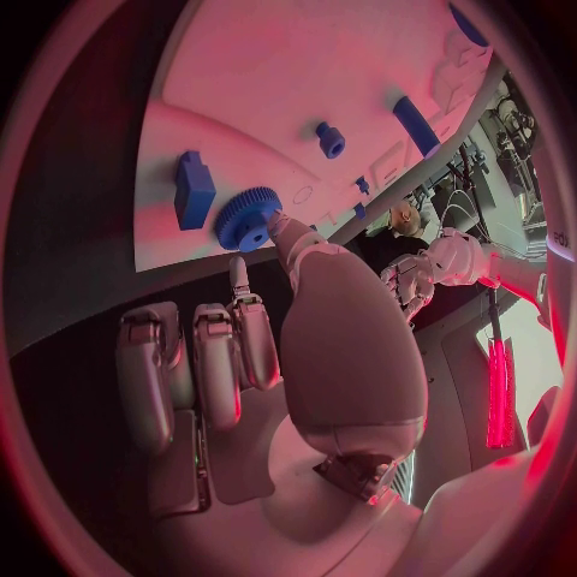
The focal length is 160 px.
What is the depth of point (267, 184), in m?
0.117
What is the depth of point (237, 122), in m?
0.052
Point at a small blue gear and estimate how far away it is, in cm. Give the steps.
Position in the image: (241, 225)
Edges: (232, 249), (260, 188)
Size in the image = √((260 − 232)² + (249 − 188)²) = 67 px
True size ≈ 4.8 cm
Depth = focal length × true size / size in the image = 160 × 4.8 / 67 = 11.5 cm
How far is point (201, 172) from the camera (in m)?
0.059
